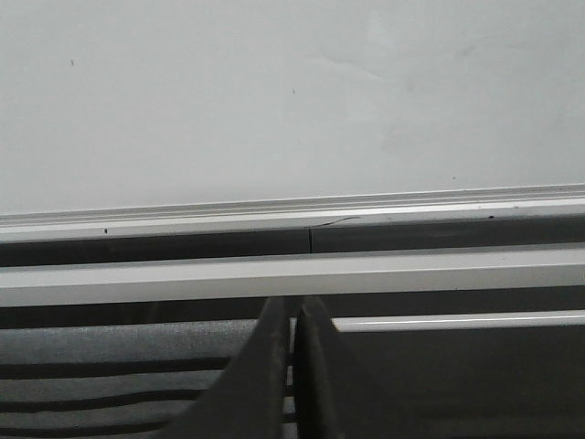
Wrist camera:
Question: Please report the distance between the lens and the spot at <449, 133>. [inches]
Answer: 8.6 inches

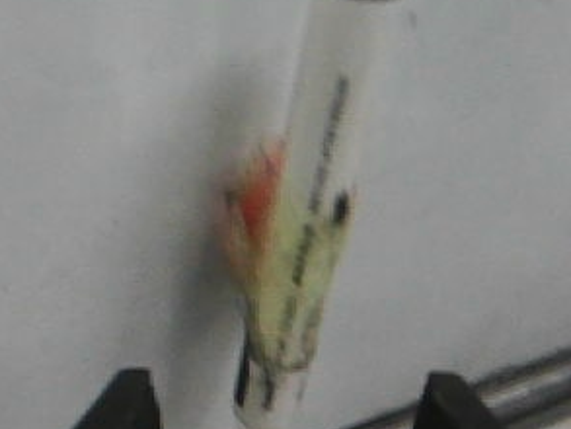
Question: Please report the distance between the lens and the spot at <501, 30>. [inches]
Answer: 7.7 inches

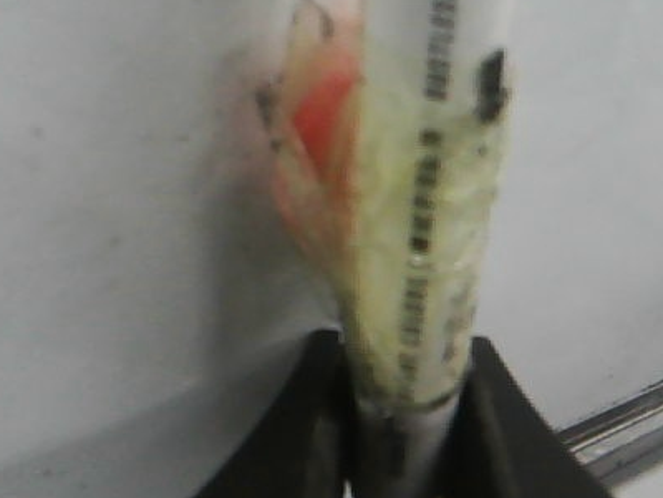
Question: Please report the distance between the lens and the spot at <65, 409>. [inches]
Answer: 4.0 inches

